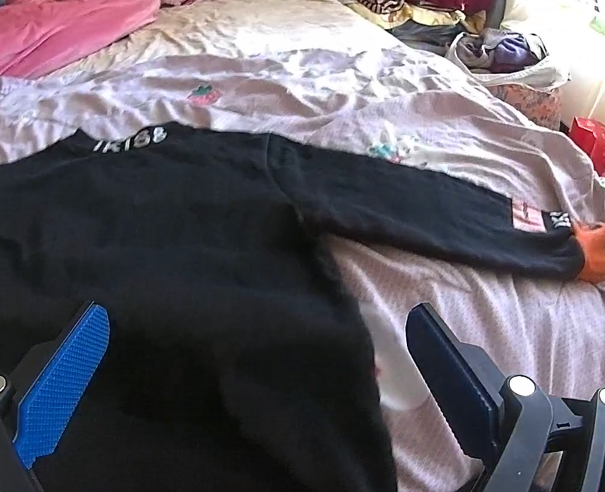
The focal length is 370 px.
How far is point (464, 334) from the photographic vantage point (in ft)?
0.811

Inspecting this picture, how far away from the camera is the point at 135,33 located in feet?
3.032

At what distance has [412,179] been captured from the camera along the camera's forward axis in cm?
36.5

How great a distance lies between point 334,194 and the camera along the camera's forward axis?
1.132 feet

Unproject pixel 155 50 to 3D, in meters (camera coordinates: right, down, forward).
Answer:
(-0.351, -0.472, 0.755)

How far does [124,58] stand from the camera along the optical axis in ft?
2.381

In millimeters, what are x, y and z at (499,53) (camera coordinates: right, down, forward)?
(830, -740, 1198)

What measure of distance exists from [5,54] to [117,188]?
73.1cm

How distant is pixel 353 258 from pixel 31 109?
22.54 inches

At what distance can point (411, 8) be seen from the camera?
137.7 centimetres

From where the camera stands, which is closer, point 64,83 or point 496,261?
point 496,261

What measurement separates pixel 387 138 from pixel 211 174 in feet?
0.713

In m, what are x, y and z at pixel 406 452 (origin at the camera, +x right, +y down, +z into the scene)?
(0.069, 0.131, 0.201)

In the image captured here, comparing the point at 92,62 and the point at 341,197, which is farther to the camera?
the point at 92,62

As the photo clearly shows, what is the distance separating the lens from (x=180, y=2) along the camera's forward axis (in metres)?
1.265

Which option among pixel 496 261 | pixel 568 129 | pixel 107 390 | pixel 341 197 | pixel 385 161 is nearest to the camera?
pixel 107 390

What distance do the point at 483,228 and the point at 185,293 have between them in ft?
0.882

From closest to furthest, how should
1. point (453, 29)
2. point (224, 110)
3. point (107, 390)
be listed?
point (107, 390) → point (224, 110) → point (453, 29)

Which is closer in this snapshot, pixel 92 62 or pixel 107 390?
pixel 107 390

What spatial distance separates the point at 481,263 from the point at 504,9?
179.0 centimetres

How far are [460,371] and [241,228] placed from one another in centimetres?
25.2

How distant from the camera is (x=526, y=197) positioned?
37.1 centimetres

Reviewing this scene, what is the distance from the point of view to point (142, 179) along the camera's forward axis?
355mm
